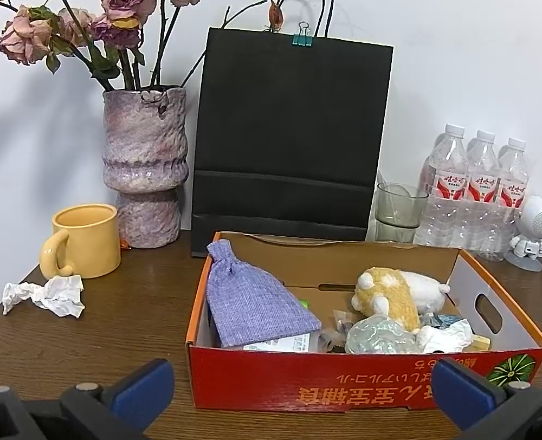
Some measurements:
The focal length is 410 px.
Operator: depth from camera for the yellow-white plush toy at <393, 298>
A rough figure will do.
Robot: Approx. 16in
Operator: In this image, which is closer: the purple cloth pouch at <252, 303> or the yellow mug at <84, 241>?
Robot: The purple cloth pouch
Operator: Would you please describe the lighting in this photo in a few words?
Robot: Bright, fairly even indoor lighting.
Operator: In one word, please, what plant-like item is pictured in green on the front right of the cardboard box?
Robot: Pumpkin-like
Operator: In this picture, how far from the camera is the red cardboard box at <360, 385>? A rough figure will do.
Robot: Approx. 12in
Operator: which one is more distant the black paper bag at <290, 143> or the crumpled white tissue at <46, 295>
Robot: The black paper bag
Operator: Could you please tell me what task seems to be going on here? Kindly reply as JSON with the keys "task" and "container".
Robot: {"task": "putting items into or taking items out of a box", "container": "open cardboard box"}
